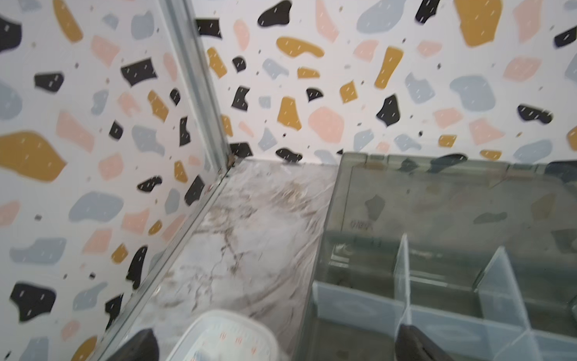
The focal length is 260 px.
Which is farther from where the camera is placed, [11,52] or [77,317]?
[77,317]

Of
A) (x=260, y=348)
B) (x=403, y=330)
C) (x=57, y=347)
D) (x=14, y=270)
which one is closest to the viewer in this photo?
(x=403, y=330)

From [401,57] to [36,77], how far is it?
395 millimetres

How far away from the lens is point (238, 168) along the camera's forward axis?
46.2 cm

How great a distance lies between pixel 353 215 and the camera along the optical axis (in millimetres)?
351

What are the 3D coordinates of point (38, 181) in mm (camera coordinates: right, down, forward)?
(-237, 1, 240)

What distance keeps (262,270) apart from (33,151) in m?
0.248

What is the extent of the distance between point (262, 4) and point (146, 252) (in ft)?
1.164

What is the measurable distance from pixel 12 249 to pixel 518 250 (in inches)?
19.61

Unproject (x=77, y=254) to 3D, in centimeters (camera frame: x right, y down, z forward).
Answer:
(-23.2, 7.6, 27.6)

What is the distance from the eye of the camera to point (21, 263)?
0.751 ft

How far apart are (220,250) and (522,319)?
289mm

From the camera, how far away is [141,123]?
345 mm

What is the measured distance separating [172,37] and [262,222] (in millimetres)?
278

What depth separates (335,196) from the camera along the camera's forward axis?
38.2cm

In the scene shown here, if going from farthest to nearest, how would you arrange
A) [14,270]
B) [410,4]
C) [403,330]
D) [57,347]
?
[410,4], [57,347], [14,270], [403,330]

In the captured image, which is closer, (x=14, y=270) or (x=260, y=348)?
(x=260, y=348)

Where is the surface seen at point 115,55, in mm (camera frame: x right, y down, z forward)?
(-203, -135, 307)

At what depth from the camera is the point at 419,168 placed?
40.9 centimetres

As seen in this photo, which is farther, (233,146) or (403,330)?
(233,146)

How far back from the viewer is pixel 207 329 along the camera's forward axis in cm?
22.3

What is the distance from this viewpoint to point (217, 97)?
0.453 m

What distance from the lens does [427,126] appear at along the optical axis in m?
0.392
